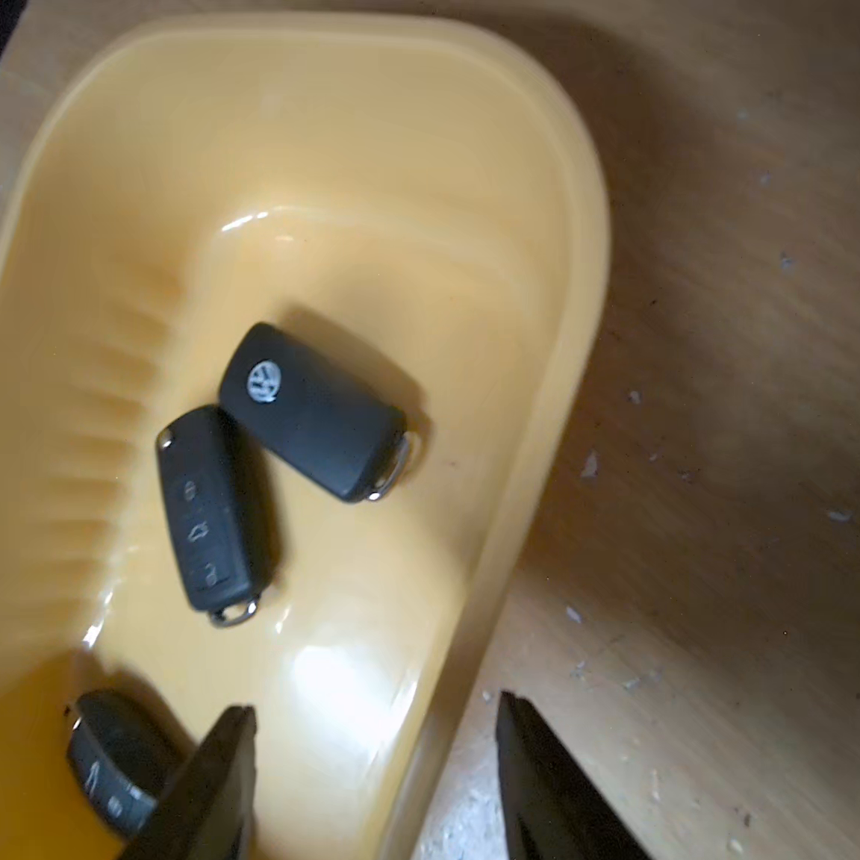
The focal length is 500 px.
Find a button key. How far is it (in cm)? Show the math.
Location: (216, 508)
Endpoints: (168, 525), (263, 506)
Span in pixels = √((263 - 168)² + (525 - 506)²) = 97 px
Actual span ≈ 3.3 cm
Depth = focal length · actual span / span in pixels = 500 · 3.3 / 97 = 17.0 cm
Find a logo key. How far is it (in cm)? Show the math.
Location: (311, 413)
Endpoints: (231, 357), (399, 474)
Span in pixels = √((399 - 231)² + (474 - 357)²) = 205 px
Actual span ≈ 6.7 cm
Depth = focal length · actual span / span in pixels = 500 · 6.7 / 205 = 16.3 cm
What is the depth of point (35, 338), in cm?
16.3
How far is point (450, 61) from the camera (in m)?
0.112
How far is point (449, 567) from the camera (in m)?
0.150
